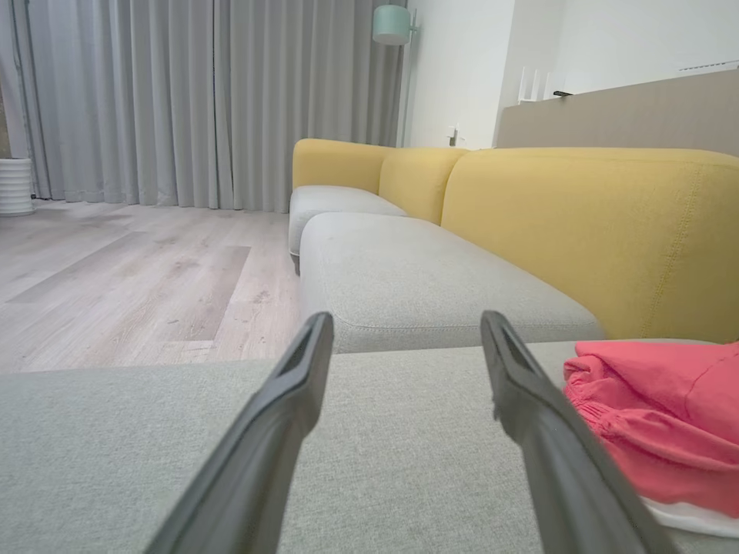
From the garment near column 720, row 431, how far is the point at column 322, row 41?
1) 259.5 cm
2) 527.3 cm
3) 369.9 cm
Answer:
3
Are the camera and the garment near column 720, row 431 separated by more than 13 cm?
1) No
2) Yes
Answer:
2
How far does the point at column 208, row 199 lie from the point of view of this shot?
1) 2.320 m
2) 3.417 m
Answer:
2
